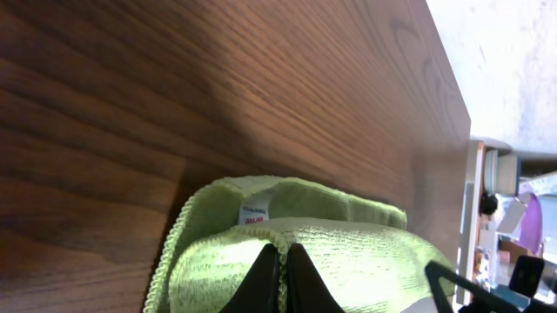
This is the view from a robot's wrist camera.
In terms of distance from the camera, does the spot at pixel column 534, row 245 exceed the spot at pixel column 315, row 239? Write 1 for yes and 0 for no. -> 1
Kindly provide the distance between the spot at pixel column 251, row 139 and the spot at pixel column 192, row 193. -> ~4.6 cm
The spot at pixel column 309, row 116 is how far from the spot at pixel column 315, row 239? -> Looks like 9.2 cm.
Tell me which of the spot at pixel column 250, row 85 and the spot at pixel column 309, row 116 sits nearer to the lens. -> Closer: the spot at pixel column 250, row 85
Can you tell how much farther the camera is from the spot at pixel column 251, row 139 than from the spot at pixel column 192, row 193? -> Looks like 2.7 cm.
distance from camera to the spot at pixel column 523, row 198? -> About 109.6 cm from the camera.
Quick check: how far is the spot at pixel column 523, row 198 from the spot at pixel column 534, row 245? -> Best guess: 55.4 cm.
